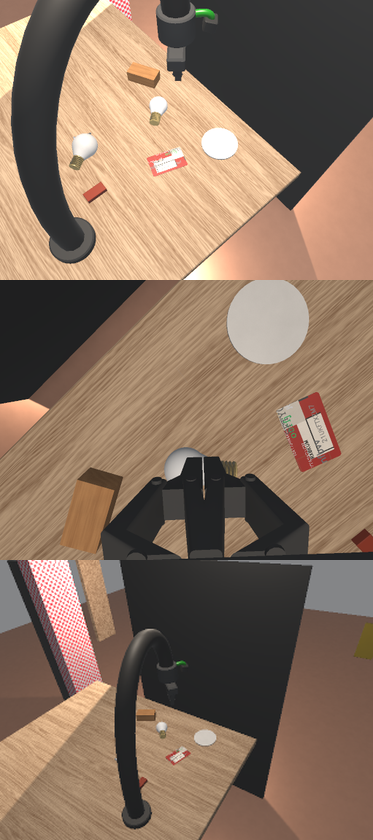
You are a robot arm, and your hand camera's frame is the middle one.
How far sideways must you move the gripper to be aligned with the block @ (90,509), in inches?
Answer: left 4.7 in
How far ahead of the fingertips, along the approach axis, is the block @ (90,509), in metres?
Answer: 0.108 m
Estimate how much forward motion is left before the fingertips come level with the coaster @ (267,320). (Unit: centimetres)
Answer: 14.8 cm
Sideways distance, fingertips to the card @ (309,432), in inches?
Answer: right 5.1 in
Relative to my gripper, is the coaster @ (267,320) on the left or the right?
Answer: right
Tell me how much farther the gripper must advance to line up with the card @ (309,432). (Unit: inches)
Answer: 5.9 in
